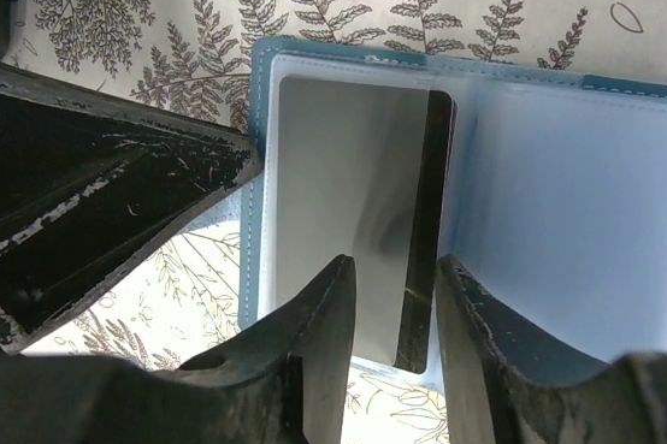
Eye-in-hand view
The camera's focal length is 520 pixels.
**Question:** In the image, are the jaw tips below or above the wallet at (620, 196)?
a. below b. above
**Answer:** a

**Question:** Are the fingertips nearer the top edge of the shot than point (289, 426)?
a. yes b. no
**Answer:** a

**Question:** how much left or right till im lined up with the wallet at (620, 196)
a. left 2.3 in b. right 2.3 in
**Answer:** b

